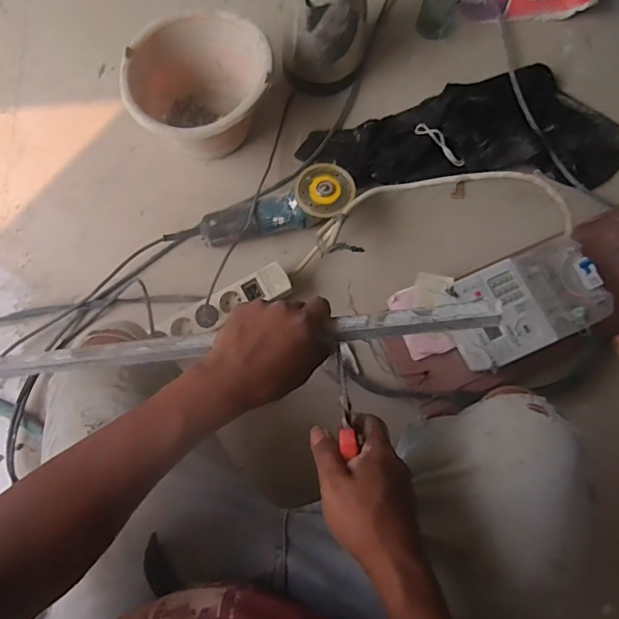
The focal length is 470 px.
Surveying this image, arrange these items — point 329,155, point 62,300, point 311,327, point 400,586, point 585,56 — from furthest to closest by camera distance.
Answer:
1. point 585,56
2. point 329,155
3. point 62,300
4. point 311,327
5. point 400,586

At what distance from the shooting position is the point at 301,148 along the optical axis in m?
0.867

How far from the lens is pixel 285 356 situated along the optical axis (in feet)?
1.277

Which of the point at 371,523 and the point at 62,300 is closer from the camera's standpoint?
the point at 371,523

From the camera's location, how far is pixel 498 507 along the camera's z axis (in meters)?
0.437

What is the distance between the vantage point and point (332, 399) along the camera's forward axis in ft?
2.512

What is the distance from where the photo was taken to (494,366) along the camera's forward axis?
2.261 feet

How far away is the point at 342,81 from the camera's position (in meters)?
0.892

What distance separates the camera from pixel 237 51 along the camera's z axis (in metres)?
0.769

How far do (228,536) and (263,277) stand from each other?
16.42 inches

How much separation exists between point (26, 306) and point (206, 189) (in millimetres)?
385

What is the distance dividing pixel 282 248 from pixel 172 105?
0.359 metres

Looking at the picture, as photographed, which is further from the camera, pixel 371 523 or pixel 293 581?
pixel 293 581

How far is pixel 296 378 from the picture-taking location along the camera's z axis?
0.406 metres

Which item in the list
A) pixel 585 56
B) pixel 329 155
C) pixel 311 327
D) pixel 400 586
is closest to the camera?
pixel 400 586

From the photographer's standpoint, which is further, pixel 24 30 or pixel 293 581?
pixel 24 30

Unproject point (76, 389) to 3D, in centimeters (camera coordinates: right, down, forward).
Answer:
(-25.6, 8.7, 49.3)

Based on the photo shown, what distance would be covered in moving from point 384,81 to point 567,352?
0.593 m

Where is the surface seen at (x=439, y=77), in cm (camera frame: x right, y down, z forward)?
(25.1, -45.7, 91.7)

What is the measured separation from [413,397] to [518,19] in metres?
0.806

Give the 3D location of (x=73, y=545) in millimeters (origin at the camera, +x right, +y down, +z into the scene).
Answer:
(-170, 168, 330)

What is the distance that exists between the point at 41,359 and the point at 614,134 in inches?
40.28

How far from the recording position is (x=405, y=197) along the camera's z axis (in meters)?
0.870
